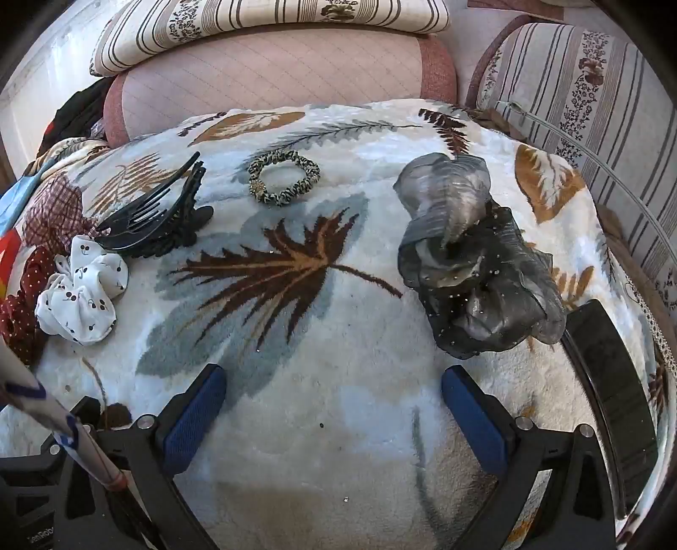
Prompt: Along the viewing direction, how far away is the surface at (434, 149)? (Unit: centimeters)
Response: 24.2 cm

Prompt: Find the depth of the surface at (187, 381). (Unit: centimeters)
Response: 10.1 cm

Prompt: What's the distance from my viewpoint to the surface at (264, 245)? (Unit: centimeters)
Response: 15.5 cm

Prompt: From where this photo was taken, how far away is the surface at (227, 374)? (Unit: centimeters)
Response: 10.6 cm

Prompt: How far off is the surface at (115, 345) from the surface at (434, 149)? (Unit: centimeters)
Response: 33.1 cm

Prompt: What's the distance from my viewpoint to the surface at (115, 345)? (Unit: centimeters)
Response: 10.7 cm

